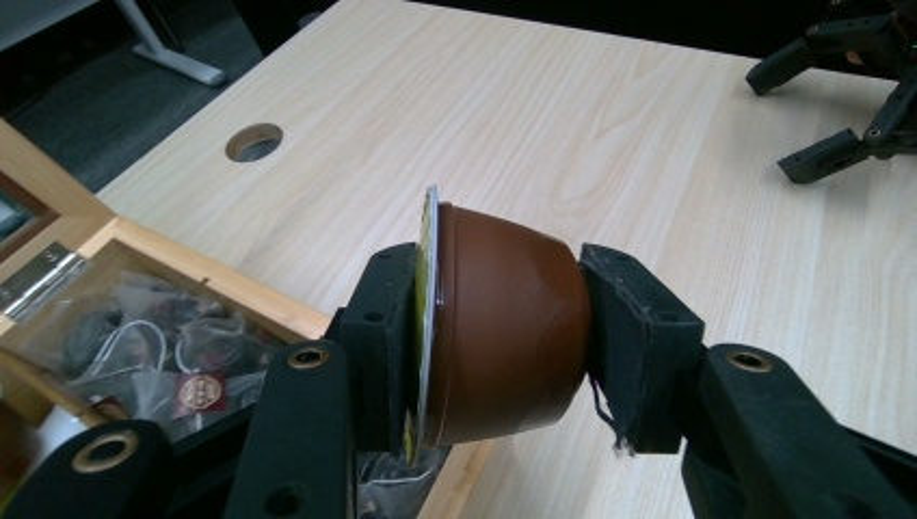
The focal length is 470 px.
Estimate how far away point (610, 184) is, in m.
0.327
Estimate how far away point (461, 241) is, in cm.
8.8
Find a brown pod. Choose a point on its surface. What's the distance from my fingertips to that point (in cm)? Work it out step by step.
Where the fingertips would meet: at (498, 291), depth ≈ 11.4 cm
Brown pod: at (502, 325), depth ≈ 8.3 cm
Ahead = object depth − fingertip depth = 8.3 − 11.4 = -3.1 cm
Right of the fingertips ≈ -0.2 cm
Down from the fingertips ≈ 0.4 cm
Distance = √(ahead² + right² + down²) = √((-3.1)² + (-0.2)² + 0.4²) = 3.1 cm
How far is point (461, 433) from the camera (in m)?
0.088
